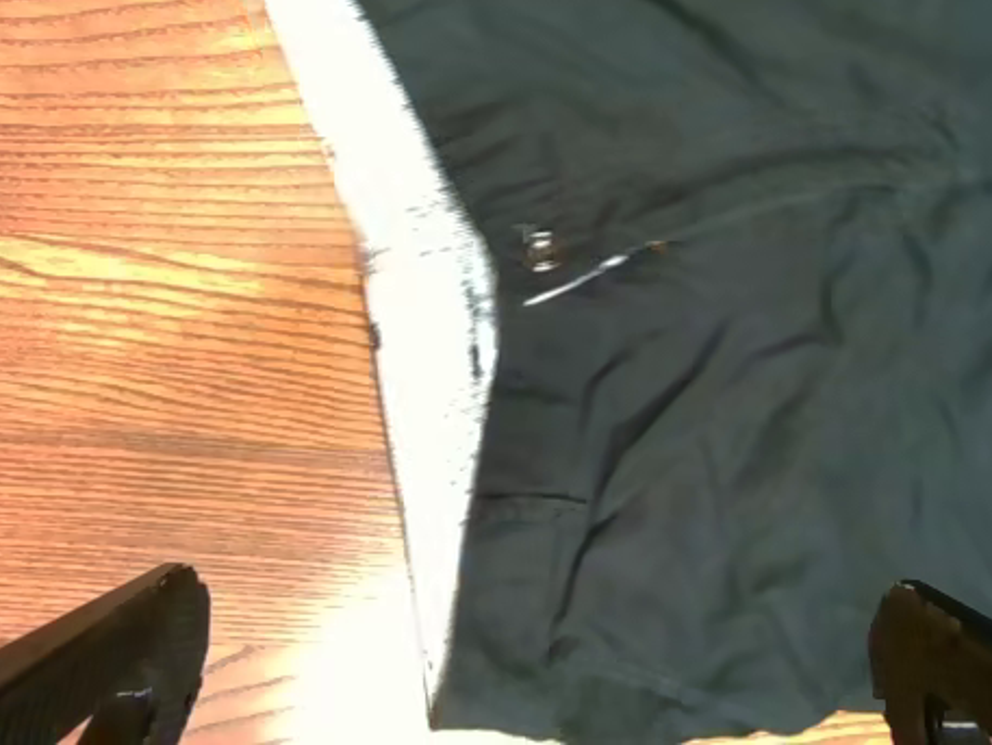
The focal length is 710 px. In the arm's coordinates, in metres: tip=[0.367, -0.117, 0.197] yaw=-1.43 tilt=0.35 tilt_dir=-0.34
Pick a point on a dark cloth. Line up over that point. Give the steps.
Dark cloth: at (893, 385)
Going straight down, the gripper lands at: (461, 366)
Error right in the picture ≈ 0.200 m
Error up in the picture ≈ -0.012 m
Picture right, in the arm's axes = (cos(yaw), sin(yaw)) = (cos(-1.43), sin(-1.43)) = (0.140, -0.990)
Picture up, in the arm's axes = (-sin(yaw), cos(yaw)) = (0.990, 0.140)
Move = error right × picture right + error up × picture up = 0.200 × (0.140, -0.990) + (-0.012) × (0.990, 0.140) = (0.016, -0.200) m
Goal = tip + move = (0.367, -0.117) + (0.016, -0.200) = (0.383, -0.317) m
Distance to move = √(0.016² + (-0.200)²) = 0.201 m
Lined up before the move (within 0.02 m)? 0.201 ≥ 0.02, so no
